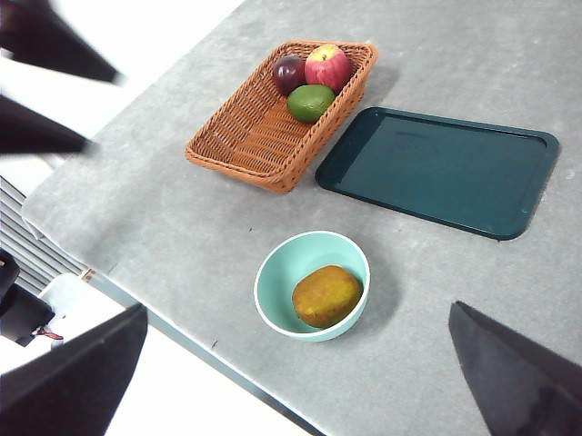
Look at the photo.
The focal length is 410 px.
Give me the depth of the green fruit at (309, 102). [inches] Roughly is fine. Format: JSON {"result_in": 23}
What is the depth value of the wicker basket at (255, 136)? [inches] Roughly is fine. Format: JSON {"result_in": 26}
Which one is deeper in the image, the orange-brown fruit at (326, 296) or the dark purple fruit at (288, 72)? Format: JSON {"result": "dark purple fruit"}
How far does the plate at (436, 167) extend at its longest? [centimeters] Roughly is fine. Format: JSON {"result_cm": 27}
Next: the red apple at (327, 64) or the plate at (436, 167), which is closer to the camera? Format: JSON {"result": "plate"}
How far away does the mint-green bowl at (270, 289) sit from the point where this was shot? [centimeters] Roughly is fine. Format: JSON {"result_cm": 44}
